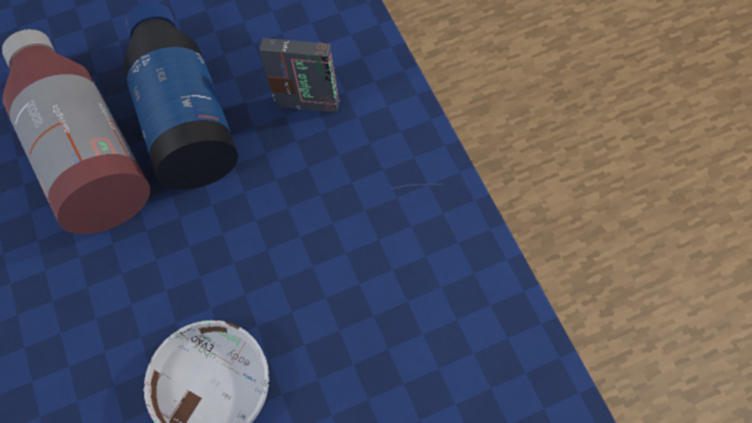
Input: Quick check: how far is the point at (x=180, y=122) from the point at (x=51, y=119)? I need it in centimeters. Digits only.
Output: 7.5
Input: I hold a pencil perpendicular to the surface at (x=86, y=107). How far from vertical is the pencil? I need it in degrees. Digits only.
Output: 42
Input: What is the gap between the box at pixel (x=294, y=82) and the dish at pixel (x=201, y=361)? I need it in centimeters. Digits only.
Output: 15.1
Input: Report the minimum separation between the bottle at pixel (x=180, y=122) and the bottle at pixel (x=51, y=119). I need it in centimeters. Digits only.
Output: 0.6
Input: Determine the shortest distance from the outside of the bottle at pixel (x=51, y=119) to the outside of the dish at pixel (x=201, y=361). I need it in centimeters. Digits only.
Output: 8.7
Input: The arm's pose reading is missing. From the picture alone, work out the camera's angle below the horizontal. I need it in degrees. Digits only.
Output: 65
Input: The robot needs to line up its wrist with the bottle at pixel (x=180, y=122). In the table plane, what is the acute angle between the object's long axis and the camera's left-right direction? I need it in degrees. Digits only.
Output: 68
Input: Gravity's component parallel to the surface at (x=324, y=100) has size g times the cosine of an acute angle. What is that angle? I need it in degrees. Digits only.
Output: 0
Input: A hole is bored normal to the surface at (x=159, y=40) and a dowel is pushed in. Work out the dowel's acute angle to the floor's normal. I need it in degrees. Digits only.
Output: 9
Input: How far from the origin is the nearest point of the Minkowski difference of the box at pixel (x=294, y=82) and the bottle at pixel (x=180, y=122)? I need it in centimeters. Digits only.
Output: 3.3
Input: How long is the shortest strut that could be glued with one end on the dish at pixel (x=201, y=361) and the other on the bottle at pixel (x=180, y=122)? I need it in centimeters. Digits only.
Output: 9.0
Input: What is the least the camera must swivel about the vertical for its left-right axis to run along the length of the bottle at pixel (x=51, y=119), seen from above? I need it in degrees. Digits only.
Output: 59
